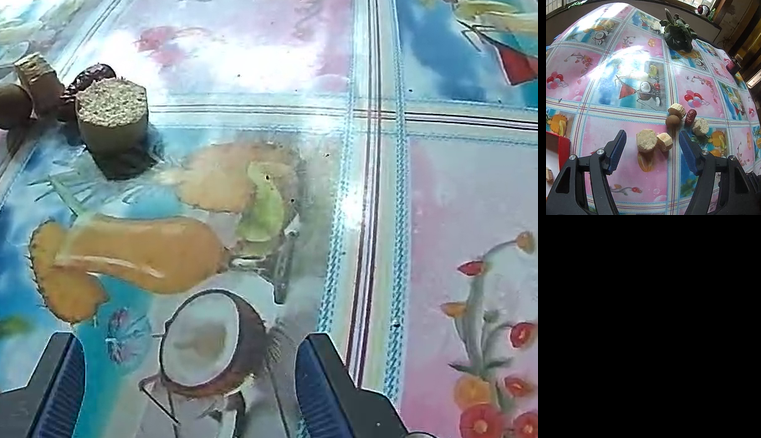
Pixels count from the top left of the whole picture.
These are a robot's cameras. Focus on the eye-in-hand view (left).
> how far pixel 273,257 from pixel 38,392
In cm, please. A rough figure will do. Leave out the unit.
9
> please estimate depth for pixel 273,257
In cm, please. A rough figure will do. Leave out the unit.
16
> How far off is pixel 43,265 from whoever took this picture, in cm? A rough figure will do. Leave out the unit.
17
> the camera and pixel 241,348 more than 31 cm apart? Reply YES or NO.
NO
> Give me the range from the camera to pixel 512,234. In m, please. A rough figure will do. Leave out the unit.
0.15
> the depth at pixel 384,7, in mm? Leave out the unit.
245
